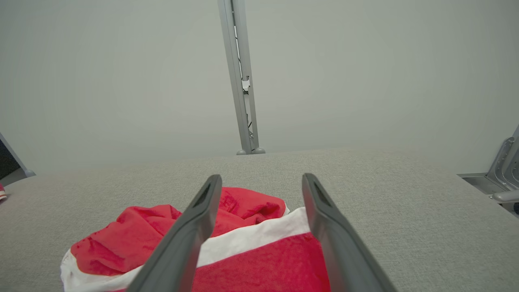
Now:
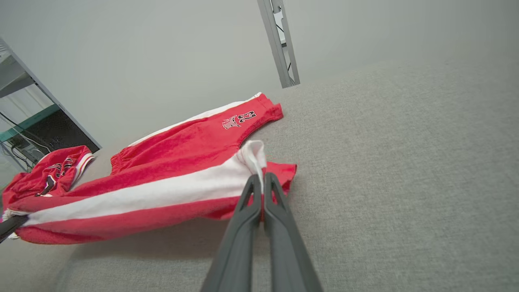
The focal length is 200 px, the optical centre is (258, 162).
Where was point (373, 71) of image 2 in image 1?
[317, 163]
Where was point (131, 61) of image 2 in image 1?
[85, 87]
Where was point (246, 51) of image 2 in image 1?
[211, 105]
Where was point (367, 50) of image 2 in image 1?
[319, 127]
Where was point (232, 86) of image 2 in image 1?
[192, 133]
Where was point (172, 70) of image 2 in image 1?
[129, 105]
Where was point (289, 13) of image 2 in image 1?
[256, 83]
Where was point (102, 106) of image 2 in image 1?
[38, 124]
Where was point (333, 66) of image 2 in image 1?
[289, 134]
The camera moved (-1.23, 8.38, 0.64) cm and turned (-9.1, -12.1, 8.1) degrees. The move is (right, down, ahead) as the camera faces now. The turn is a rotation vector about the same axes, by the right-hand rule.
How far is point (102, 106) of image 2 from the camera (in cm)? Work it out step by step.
Match in image 1: (38, 124)
Lens distortion: too large to triangulate
Depth ≈ 87.3 cm
